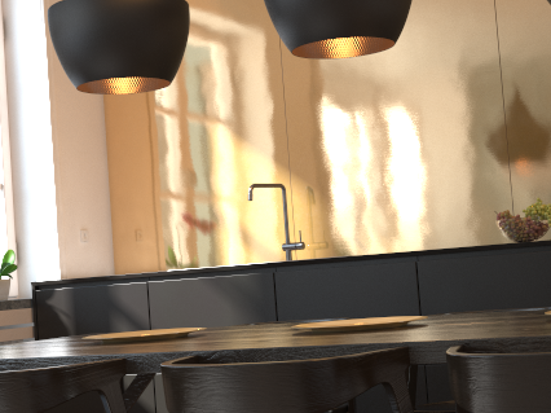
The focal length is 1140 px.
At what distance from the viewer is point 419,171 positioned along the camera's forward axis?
17.1 ft

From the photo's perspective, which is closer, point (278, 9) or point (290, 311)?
point (278, 9)

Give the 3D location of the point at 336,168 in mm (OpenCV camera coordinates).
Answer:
(290, -178, 5407)

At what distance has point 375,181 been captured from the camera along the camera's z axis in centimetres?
531

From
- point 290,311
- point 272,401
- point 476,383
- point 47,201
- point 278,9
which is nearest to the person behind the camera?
point 476,383

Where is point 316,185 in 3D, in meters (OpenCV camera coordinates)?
(0.19, -0.10, 5.45)

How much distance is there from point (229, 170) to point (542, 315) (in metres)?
2.91

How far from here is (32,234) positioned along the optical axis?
563 centimetres

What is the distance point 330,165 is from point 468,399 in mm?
3480

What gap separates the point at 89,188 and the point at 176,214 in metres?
0.47

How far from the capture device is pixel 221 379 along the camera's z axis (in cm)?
217

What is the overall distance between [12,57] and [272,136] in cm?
137

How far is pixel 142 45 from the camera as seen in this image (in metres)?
3.17

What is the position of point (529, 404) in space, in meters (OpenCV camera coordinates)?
(0.42, 0.33, 1.91)

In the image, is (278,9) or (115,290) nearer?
(278,9)

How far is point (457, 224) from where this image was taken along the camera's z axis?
5130 millimetres

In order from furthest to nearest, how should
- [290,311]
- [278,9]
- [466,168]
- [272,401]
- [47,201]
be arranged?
[47,201], [466,168], [290,311], [278,9], [272,401]

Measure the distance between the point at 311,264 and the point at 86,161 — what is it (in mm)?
1662

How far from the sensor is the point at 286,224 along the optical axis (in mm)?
5366

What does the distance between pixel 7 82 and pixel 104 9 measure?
2.74 metres

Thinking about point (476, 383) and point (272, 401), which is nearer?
point (476, 383)

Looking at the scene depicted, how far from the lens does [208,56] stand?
574 centimetres

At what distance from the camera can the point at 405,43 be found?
5.26 meters
